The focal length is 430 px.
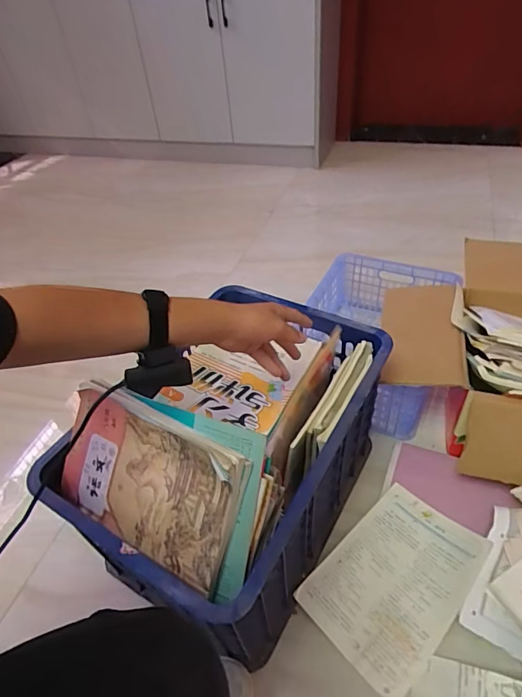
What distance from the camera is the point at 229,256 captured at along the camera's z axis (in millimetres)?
1502

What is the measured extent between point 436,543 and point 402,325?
40.3 cm

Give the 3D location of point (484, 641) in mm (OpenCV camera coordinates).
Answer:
(334, 437, 646)

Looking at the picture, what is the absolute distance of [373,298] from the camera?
124.7cm

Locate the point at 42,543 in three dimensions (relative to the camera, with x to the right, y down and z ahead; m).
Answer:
(-0.408, 0.365, 0.808)

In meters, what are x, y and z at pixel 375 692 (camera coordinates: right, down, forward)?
(0.166, 0.498, 0.626)

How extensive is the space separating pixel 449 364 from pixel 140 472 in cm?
56.1

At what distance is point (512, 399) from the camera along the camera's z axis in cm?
73.1

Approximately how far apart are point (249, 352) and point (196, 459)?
15.9cm

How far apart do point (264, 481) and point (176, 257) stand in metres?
1.23

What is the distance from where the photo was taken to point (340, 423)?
1.946ft

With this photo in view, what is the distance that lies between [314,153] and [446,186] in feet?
2.05

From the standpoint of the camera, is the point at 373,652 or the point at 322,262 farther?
the point at 322,262

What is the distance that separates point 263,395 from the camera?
2.405ft

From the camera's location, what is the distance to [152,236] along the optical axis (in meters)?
1.74

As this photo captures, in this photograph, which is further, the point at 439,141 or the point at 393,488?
the point at 439,141

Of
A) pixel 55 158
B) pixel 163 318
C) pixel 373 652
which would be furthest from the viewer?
pixel 55 158

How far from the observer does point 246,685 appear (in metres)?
0.63

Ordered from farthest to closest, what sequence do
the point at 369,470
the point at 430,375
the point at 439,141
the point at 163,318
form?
the point at 439,141, the point at 369,470, the point at 430,375, the point at 163,318

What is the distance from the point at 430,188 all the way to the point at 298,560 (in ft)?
5.31

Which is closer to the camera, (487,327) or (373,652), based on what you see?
(373,652)

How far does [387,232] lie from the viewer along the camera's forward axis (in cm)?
160.8

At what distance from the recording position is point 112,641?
30.3 centimetres
